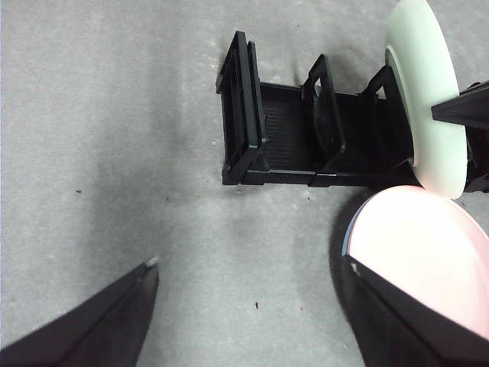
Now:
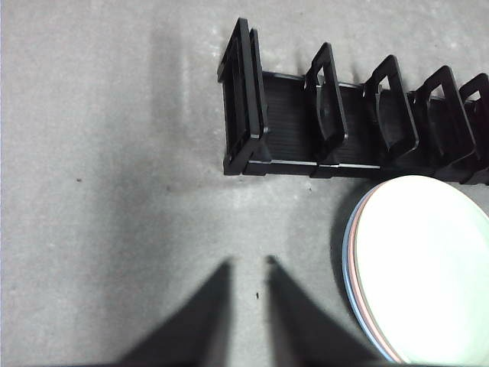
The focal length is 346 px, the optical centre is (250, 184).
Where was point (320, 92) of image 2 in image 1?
[317, 102]
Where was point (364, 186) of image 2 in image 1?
[362, 194]
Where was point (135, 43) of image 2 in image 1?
[135, 56]
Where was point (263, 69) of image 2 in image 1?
[261, 80]
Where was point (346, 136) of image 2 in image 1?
[343, 146]
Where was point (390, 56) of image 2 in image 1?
[386, 67]
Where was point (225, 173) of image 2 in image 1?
[224, 182]
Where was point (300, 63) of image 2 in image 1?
[297, 73]
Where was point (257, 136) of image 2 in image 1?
[256, 146]
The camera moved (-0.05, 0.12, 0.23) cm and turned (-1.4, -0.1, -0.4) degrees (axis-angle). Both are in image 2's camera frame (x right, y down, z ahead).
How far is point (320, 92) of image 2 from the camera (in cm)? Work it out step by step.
In image 1: (317, 102)
Lens distortion: small
Corrected for the turn = (317, 102) rotated by (1.4, 0.1, 0.4) degrees = (319, 93)
Shift in x = 319 − 320 = -1 px, too small to triangulate
Depth ≈ 37.8 cm
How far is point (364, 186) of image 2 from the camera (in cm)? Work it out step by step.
In image 1: (362, 194)
Lens distortion: small
Corrected for the turn = (362, 194) rotated by (1.4, 0.1, 0.4) degrees = (363, 186)
Shift in x = 363 − 364 = -1 px, too small to triangulate
Depth ≈ 38.7 cm
